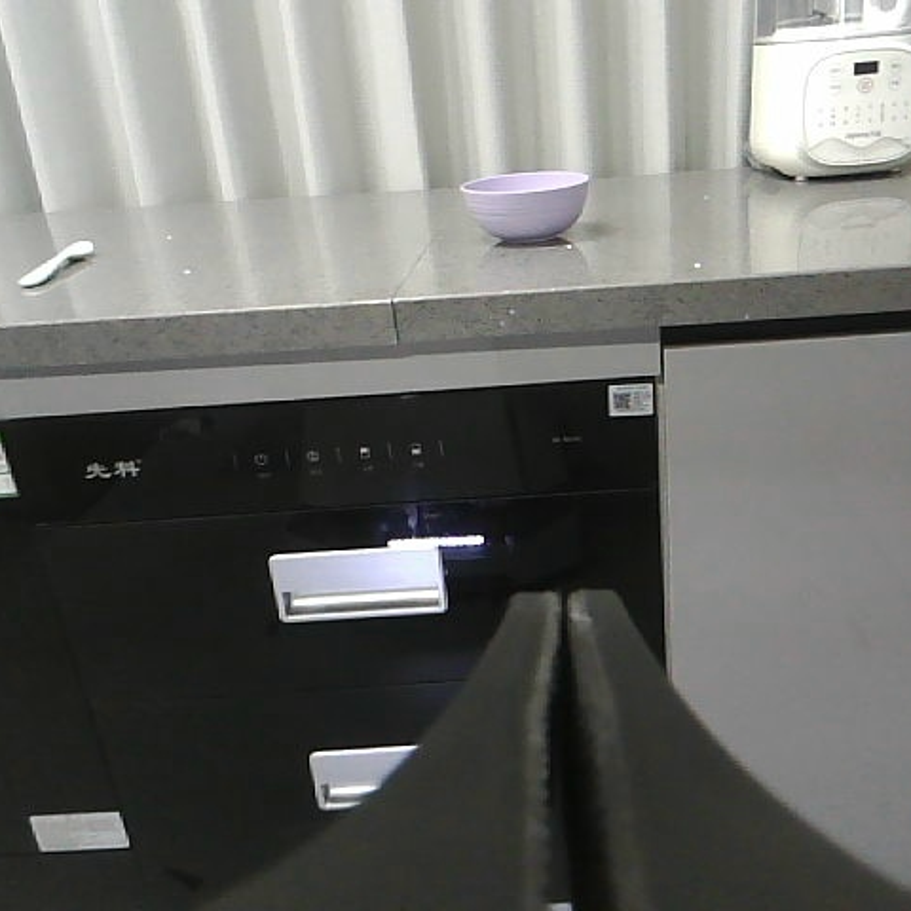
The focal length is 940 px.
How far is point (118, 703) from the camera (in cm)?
96.1
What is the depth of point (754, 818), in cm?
7.0
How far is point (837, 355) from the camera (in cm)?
81.4
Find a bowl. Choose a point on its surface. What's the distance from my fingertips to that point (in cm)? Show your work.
Where the fingertips would meet: pixel (566, 659), depth: about 12.0 cm
Bowl: pixel (526, 207), depth: about 91.4 cm
Ahead = object depth - fingertip depth = 91.4 - 12.0 = 79.4 cm
Right of the fingertips: about -3.8 cm
Down from the fingertips: about -24.1 cm
Distance = sqrt(ahead^2 + right^2 + down^2) = sqrt(79.4^2 + (-3.8)^2 + (-24.1)^2) = 83.1 cm
